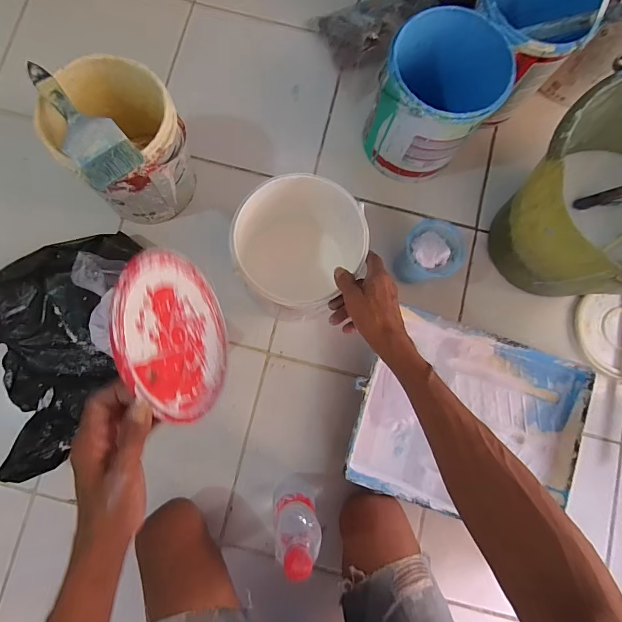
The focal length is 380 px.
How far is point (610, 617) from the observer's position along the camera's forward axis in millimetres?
250

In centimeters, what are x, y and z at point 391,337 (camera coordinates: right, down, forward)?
(8.4, 2.8, 40.8)

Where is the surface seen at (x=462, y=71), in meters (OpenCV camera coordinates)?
(0.245, -0.391, 0.638)

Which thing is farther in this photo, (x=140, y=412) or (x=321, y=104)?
(x=321, y=104)

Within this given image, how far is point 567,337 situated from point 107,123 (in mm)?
815

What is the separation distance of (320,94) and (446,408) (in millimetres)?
647

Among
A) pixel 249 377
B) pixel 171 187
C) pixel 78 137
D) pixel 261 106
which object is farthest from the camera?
pixel 261 106

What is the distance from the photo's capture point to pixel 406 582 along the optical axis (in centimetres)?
48.4

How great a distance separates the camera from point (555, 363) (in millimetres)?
643

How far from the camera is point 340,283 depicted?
0.47m

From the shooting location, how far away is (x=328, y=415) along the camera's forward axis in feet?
2.19

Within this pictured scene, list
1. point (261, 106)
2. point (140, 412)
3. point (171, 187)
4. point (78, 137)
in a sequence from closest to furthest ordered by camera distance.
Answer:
point (140, 412), point (78, 137), point (171, 187), point (261, 106)

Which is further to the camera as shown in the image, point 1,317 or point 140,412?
point 1,317

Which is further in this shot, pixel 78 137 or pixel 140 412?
pixel 78 137

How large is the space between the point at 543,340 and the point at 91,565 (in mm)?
734

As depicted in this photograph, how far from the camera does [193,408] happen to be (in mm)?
387

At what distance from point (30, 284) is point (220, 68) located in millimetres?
526

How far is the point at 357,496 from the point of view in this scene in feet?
1.87

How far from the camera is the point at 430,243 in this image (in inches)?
22.24

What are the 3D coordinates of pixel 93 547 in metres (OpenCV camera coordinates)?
(-0.171, 0.186, 0.283)

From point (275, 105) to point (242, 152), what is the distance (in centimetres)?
11.3

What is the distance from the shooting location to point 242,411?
644 mm

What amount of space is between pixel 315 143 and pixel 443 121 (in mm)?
262
